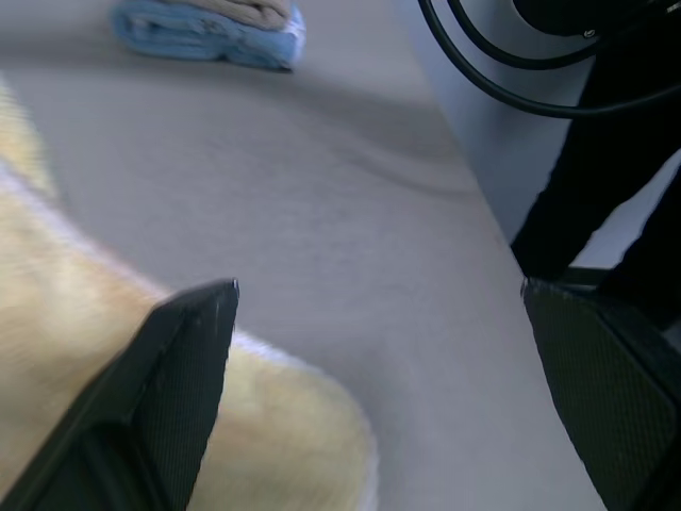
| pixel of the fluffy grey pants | Fluffy grey pants not found. |
| lens-to-surface at x=177, y=339 distance | 6.9 centimetres. |
| folded blue cloth pixel | x=208, y=31 |
